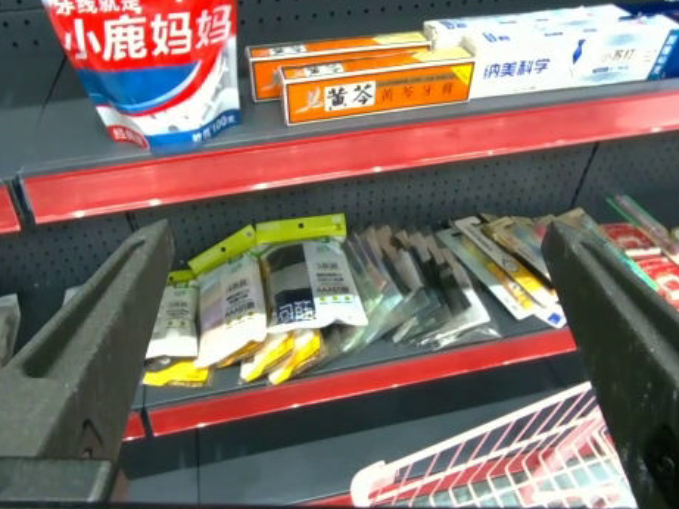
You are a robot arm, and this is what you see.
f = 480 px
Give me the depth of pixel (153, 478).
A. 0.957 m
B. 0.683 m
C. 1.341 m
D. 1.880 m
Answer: A
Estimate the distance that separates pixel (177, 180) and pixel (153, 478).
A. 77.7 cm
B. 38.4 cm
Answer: A
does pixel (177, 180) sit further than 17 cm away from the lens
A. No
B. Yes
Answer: B
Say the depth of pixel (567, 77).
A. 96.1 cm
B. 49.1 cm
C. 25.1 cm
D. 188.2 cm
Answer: B
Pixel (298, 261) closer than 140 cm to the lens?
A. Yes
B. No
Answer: A
